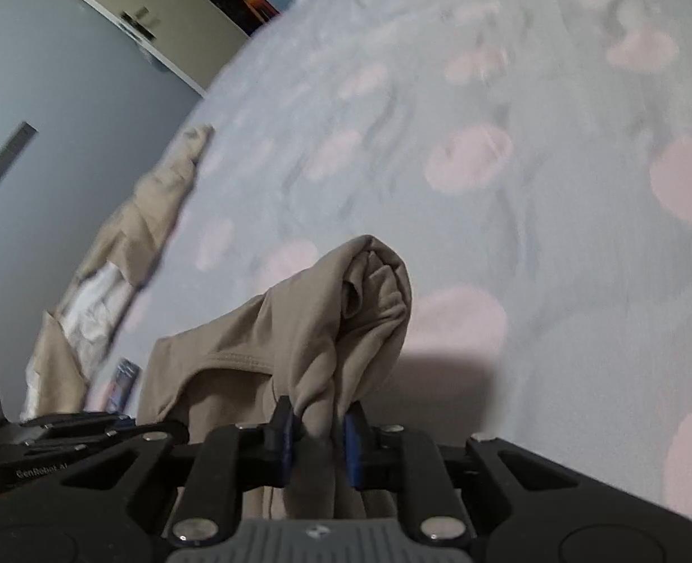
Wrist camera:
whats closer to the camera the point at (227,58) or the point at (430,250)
point at (430,250)
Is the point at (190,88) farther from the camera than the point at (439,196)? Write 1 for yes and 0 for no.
1
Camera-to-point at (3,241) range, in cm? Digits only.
140.9
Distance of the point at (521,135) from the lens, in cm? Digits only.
28.5
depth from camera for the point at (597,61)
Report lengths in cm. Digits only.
27.2
